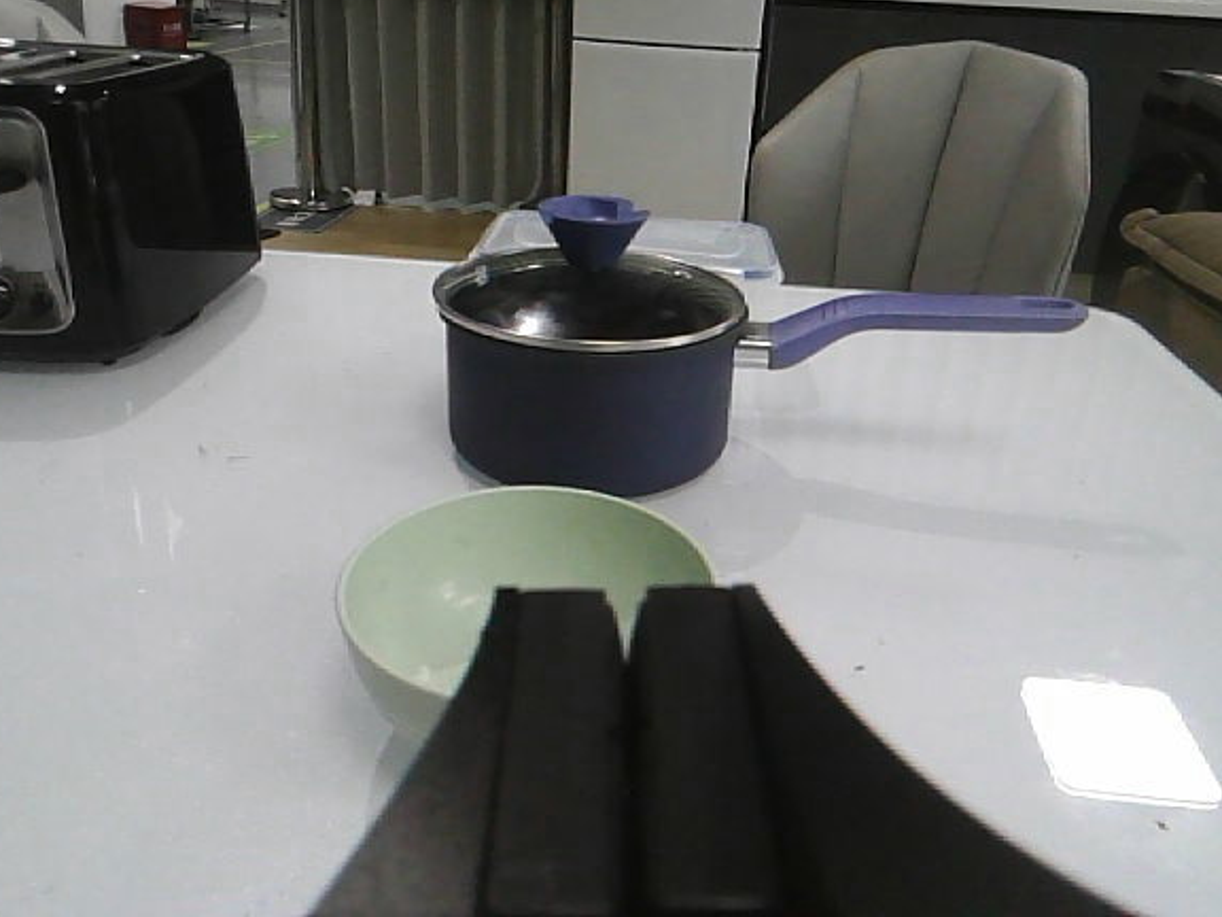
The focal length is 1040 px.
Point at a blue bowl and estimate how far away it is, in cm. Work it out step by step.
Position in the image: (592, 228)
Edge pixels: (592, 196), (592, 270)
Span in the image = 270 - 196 = 74 px
True span: about 4.0 cm
Distance = focal length * true span / span in the image = 1040 * 4.0 / 74 = 56.2 cm
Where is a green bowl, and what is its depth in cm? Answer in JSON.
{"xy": [416, 589], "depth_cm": 41.9}
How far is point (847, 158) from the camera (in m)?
1.585
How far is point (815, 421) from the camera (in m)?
0.660
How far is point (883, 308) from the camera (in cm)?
56.4
